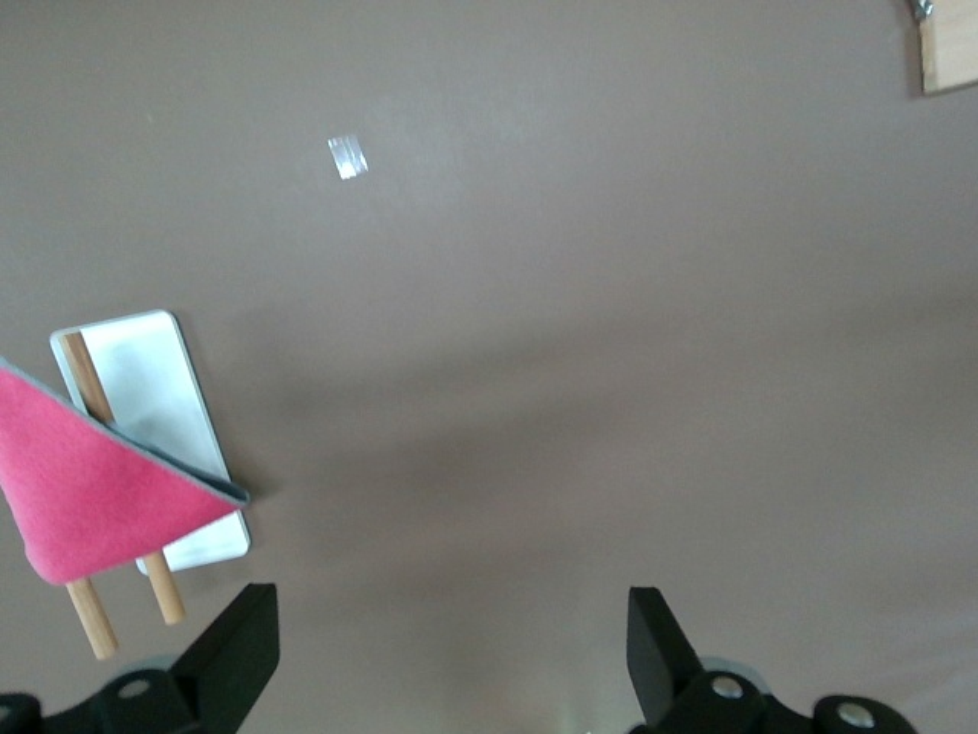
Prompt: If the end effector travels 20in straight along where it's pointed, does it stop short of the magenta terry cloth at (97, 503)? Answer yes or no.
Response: No.

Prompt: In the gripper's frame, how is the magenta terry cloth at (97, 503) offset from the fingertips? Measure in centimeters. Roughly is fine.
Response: You'd move 28cm to the left, 5cm down and 26cm forward.

